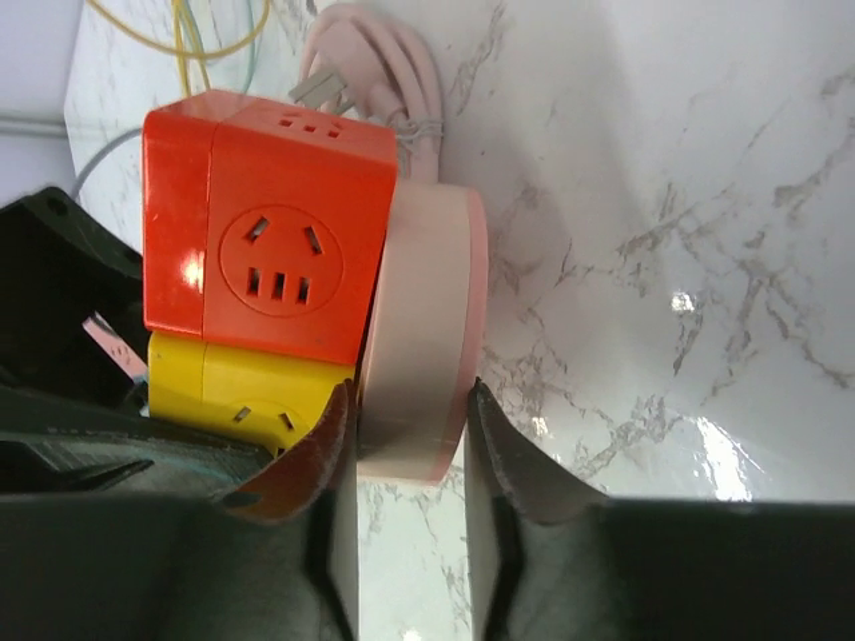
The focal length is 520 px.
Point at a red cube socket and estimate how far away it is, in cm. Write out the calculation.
Position in the image: (269, 194)
Edges: (144, 203), (381, 247)
Apparent size = sqrt((381 - 144)**2 + (247 - 203)**2) = 241 px
Actual size ~ 5.7 cm
Depth = focal length * actual size / apparent size = 520 * 5.7 / 241 = 12.3 cm
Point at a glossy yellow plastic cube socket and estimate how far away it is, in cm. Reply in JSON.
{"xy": [245, 394], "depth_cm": 15.1}
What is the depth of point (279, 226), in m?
0.126
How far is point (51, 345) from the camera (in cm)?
19.2
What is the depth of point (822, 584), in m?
0.030
